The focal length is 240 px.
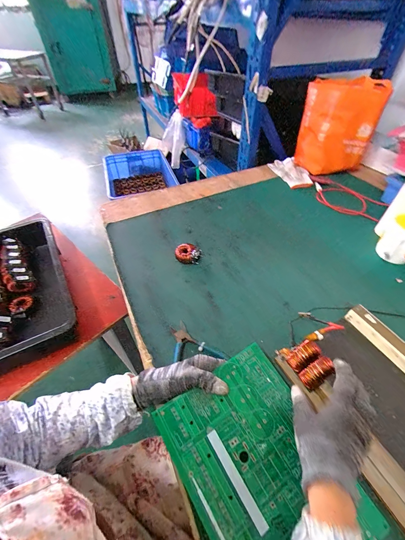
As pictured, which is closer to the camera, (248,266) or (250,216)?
(248,266)

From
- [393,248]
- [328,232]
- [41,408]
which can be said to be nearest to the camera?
[41,408]

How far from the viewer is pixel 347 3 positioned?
0.81 m

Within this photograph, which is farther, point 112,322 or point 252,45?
point 252,45

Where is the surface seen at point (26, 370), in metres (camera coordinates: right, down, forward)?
(-0.324, 0.184, 0.450)

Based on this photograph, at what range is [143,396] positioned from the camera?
0.36 meters

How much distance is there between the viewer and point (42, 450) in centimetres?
31.8

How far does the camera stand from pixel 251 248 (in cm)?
62.9

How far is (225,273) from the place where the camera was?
0.58 metres

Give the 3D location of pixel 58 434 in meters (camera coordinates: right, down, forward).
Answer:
(-0.193, 0.220, 0.327)

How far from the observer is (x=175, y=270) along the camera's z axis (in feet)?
1.87

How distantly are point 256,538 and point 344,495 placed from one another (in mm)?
118

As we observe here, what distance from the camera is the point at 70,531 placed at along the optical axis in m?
0.21

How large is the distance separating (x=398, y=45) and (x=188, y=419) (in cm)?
135.6

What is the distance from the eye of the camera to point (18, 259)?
0.57 metres

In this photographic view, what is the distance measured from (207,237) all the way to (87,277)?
1.080 feet

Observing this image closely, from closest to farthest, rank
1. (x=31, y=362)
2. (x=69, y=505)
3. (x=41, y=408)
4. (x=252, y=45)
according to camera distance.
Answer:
(x=69, y=505)
(x=41, y=408)
(x=31, y=362)
(x=252, y=45)

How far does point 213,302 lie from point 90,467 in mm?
363

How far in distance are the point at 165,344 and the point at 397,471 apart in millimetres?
376

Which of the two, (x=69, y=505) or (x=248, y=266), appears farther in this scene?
(x=248, y=266)

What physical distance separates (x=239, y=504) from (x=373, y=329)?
350mm

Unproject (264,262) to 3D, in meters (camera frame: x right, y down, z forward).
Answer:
(0.152, -0.019, 0.600)

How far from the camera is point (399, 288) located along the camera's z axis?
1.758 ft
